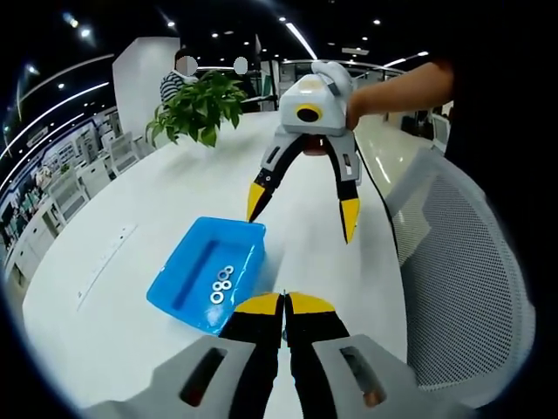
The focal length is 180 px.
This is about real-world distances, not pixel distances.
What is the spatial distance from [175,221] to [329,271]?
1.109 ft

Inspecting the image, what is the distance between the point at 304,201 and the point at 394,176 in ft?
7.211

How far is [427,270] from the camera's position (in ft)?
0.704

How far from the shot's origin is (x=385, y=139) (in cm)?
329.3

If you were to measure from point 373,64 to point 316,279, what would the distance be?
6.518m

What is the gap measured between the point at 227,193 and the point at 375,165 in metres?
2.420

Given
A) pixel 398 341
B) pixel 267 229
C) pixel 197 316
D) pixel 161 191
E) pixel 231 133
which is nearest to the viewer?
pixel 398 341

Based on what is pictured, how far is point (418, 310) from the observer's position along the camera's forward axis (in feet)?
0.623

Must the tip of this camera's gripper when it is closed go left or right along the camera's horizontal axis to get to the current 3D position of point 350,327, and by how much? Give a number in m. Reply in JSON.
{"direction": "right", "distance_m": 0.081}

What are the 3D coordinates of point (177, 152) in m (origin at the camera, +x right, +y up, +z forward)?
(-0.547, 0.301, 0.812)

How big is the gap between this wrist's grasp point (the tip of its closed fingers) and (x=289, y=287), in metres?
0.133

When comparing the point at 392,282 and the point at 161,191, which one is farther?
the point at 161,191

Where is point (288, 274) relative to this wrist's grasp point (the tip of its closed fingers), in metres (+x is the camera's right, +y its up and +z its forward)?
(0.004, -0.035, 0.141)

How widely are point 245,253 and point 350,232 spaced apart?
172 millimetres

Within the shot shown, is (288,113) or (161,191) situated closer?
(288,113)

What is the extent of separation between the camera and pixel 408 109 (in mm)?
220

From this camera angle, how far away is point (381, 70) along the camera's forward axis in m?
3.894

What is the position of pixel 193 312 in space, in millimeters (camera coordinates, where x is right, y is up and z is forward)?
(-122, -141, 204)

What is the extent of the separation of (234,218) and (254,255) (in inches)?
5.86

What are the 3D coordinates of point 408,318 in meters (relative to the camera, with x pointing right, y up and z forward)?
(0.198, -0.170, 0.202)

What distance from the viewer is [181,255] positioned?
24.1cm

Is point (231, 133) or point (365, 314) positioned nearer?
point (365, 314)

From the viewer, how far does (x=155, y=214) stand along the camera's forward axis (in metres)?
0.393

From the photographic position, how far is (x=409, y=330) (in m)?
0.184

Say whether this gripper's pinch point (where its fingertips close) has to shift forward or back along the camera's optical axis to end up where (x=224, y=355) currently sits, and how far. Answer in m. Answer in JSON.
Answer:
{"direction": "back", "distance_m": 0.065}

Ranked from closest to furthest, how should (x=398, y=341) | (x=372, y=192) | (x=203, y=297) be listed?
(x=398, y=341) → (x=203, y=297) → (x=372, y=192)

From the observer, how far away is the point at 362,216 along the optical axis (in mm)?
347
